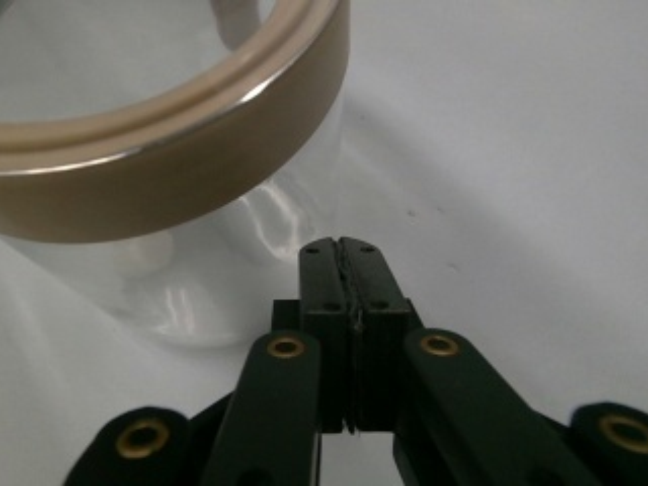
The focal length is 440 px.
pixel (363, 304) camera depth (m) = 0.077
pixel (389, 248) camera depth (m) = 0.146
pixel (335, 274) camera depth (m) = 0.089
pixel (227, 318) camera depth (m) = 0.124
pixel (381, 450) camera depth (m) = 0.118
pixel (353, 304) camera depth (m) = 0.081
